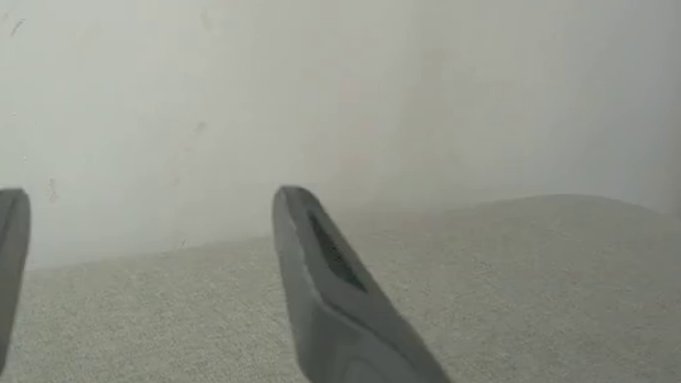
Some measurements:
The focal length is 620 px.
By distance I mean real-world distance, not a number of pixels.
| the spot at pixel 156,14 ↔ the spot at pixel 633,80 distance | 64.8 centimetres |
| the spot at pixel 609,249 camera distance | 53.2 centimetres |
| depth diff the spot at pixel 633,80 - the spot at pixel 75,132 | 43.3 centimetres |
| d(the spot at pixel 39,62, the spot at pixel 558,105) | 59.8 centimetres |
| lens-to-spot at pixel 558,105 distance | 79.2 centimetres |
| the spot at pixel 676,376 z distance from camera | 36.6 centimetres |
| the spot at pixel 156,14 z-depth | 43.4 centimetres |
